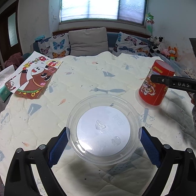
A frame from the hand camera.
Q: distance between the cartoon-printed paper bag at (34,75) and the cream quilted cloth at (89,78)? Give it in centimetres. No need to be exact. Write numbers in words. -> twenty-three centimetres
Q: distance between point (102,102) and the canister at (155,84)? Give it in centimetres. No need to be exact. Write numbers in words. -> fourteen centimetres
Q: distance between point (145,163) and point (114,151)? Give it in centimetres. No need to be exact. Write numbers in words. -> ten centimetres
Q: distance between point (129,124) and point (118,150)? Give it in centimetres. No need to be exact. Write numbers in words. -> four centimetres
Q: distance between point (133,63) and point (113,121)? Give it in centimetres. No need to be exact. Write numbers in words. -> thirty-nine centimetres
